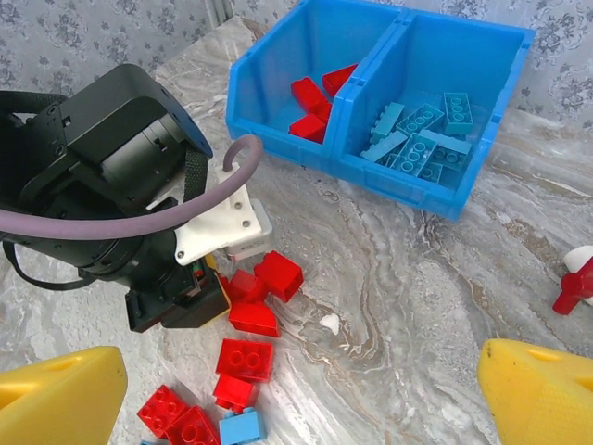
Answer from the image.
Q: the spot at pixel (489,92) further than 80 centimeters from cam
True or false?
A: False.
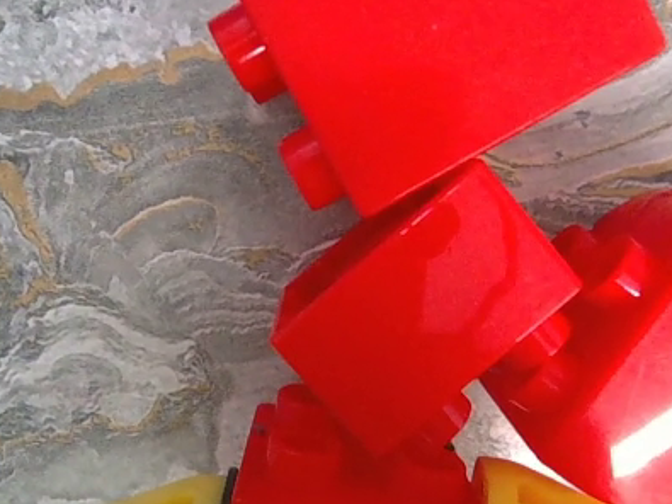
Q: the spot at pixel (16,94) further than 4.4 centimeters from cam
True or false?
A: True.
